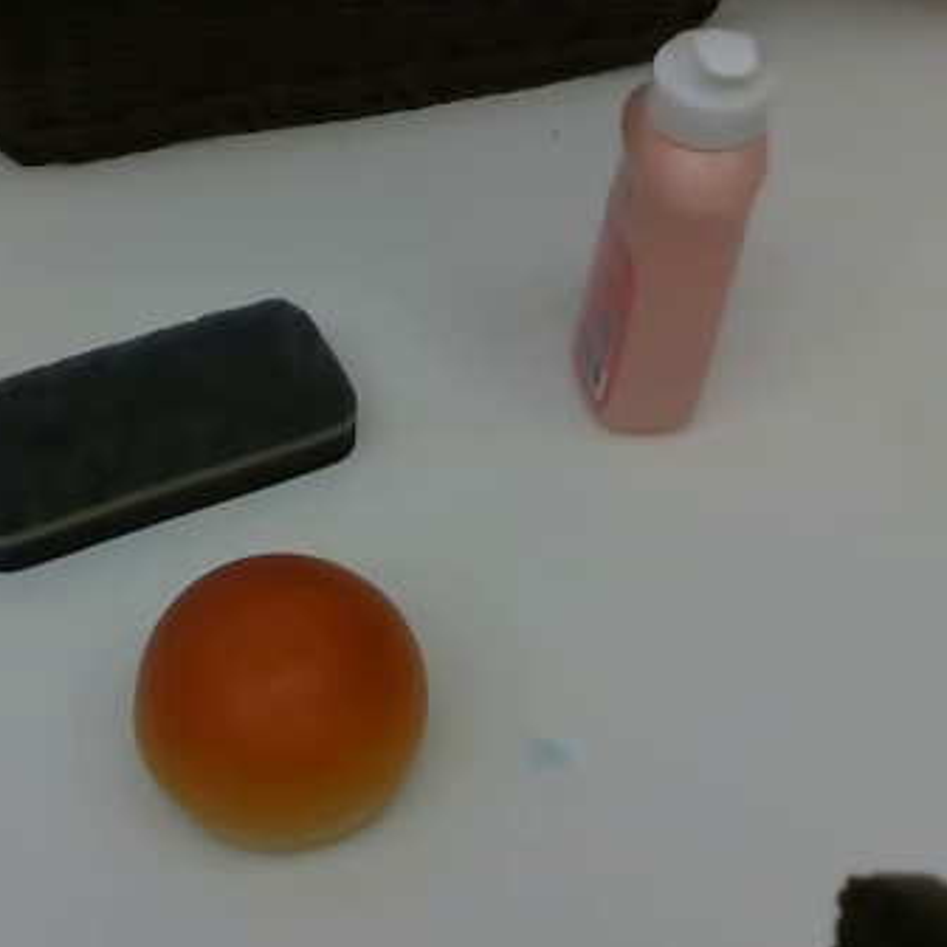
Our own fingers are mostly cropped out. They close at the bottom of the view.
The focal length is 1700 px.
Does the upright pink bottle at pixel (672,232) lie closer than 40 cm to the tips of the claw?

yes

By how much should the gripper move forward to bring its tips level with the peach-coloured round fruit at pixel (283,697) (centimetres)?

22.9 cm

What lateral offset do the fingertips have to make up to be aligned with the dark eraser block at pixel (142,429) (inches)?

left: 1.3 in

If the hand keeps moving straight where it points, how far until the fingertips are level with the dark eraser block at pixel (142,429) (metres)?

0.329 m

